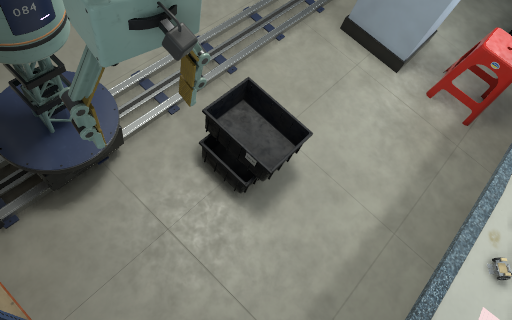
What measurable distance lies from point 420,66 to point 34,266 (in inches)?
99.26

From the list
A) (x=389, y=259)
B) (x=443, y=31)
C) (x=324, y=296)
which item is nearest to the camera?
(x=324, y=296)

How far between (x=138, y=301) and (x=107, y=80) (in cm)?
114.0

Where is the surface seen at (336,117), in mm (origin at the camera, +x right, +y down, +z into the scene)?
(471, -249, 2243)

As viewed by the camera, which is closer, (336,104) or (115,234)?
(115,234)

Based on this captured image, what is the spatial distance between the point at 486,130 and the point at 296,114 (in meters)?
1.283

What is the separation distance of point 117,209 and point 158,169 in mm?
266

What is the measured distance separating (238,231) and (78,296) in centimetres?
70.9

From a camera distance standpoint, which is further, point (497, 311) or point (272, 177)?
point (272, 177)

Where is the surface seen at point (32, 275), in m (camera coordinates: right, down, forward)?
(-0.887, 0.458, 1.520)

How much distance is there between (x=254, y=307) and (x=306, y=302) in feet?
0.781

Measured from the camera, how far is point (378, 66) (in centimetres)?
252.7

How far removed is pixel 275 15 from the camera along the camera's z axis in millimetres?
2501

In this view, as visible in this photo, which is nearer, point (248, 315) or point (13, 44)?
point (13, 44)

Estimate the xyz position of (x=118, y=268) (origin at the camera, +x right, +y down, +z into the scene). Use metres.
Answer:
(-0.575, 0.453, 1.601)

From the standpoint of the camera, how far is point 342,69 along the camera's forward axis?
8.008 feet

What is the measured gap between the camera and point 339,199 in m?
1.987

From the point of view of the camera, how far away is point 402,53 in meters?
2.430

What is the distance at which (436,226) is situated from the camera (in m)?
2.038

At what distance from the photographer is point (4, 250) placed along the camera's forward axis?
1.540m

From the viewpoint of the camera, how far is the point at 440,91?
8.343 feet

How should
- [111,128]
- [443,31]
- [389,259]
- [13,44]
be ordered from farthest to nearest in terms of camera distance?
1. [443,31]
2. [389,259]
3. [111,128]
4. [13,44]

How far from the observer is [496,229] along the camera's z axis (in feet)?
4.082
